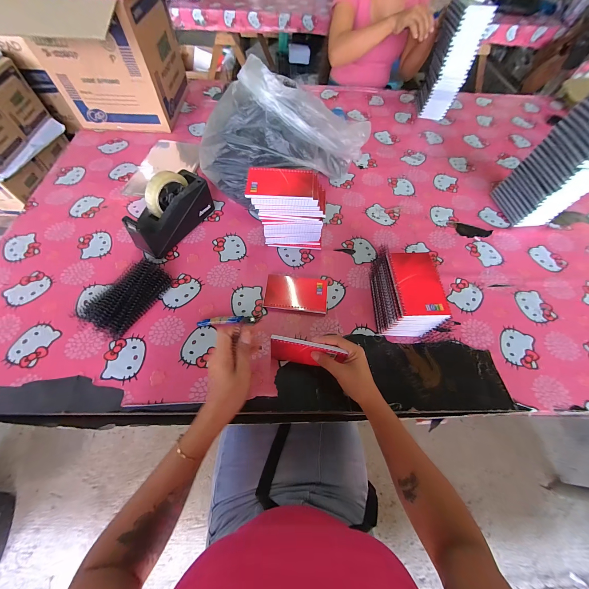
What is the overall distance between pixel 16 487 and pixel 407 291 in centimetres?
182.6

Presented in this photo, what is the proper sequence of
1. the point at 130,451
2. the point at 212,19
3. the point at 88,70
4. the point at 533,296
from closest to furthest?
1. the point at 533,296
2. the point at 88,70
3. the point at 130,451
4. the point at 212,19

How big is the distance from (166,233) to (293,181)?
31.4 centimetres

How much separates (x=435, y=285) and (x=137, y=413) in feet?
1.891

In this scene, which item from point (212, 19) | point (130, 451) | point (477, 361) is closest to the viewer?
point (477, 361)

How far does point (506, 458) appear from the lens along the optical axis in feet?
4.152

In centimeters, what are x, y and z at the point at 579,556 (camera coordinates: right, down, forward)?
(135.8, 124.8, 118.2)

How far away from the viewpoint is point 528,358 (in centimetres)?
51.4

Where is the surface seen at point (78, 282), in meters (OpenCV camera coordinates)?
(-0.481, -0.026, 0.552)

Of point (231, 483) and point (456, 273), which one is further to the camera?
point (456, 273)

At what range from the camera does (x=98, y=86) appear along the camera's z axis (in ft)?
2.435

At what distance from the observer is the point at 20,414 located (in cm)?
42.4

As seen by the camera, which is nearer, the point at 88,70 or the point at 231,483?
the point at 231,483

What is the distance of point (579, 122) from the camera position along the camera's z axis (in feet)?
1.720

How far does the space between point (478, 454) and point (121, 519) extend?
62.92 inches

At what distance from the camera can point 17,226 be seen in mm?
633

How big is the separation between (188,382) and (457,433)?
145.4cm

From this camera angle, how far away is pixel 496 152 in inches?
34.13

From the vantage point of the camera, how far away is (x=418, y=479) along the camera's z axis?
1.209 feet

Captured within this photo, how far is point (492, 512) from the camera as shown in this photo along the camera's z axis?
122.3 centimetres

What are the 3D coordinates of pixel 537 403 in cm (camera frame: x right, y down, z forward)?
(46.5, 20.9, 47.5)

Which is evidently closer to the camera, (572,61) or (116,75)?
(116,75)

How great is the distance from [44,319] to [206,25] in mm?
2095
